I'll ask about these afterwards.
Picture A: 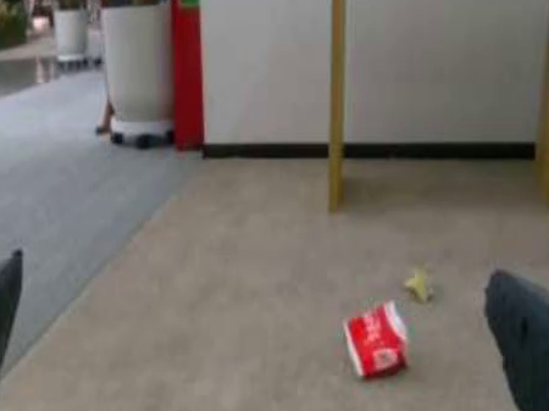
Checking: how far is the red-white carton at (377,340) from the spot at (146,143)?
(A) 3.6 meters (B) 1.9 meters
(B) 1.9 meters
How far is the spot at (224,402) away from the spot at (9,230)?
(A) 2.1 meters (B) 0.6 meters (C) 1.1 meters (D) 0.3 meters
(C) 1.1 meters
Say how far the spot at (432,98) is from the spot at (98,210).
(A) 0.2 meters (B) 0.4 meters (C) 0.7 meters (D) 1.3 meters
(D) 1.3 meters
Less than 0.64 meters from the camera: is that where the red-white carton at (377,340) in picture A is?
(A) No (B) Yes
(A) No
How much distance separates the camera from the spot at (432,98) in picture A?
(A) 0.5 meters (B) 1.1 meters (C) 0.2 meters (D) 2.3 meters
(D) 2.3 meters
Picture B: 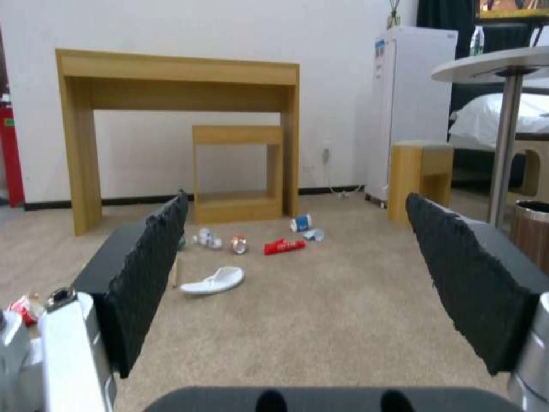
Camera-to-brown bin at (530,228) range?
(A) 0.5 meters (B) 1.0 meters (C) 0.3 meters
(B) 1.0 meters
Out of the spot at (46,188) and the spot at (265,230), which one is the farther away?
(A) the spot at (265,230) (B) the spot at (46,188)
(B) the spot at (46,188)
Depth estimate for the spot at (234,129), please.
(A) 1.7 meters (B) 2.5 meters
(A) 1.7 meters
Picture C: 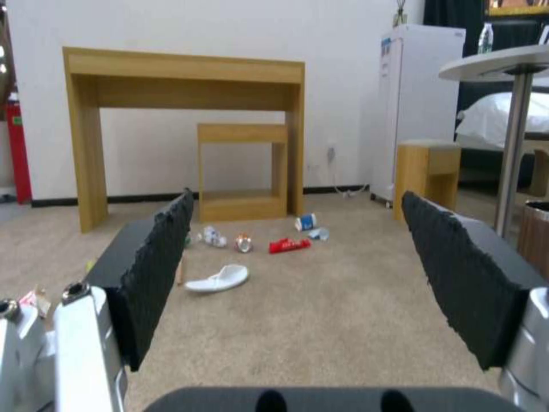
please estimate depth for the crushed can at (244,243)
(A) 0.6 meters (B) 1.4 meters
(B) 1.4 meters
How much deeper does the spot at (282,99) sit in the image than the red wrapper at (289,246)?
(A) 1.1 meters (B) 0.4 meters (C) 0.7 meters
(C) 0.7 meters
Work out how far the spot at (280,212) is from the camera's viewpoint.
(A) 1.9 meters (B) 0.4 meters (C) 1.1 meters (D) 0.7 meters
(A) 1.9 meters
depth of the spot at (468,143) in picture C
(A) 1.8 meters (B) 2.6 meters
(B) 2.6 meters
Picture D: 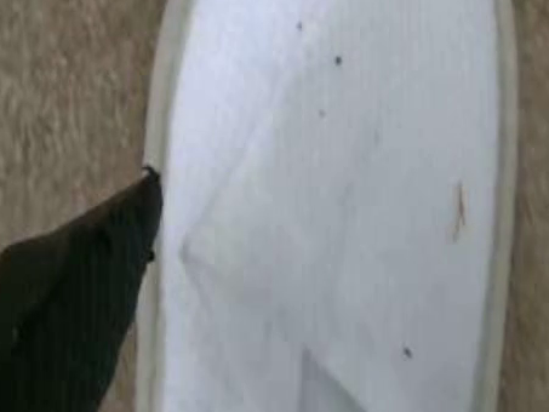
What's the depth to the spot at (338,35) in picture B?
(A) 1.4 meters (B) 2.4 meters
(B) 2.4 meters
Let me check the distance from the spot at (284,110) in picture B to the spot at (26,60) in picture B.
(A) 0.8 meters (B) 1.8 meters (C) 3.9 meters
(B) 1.8 meters
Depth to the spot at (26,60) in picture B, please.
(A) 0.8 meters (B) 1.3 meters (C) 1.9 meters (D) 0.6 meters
(C) 1.9 meters
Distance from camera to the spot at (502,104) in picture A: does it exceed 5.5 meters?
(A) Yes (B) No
(B) No
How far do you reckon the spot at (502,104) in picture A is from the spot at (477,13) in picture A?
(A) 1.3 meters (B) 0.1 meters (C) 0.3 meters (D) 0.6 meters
(C) 0.3 meters
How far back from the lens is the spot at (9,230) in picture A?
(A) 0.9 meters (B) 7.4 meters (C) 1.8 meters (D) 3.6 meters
(C) 1.8 meters
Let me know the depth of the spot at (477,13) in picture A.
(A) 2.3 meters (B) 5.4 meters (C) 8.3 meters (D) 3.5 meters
(A) 2.3 meters
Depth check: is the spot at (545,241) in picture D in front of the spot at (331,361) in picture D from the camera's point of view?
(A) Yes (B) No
(B) No
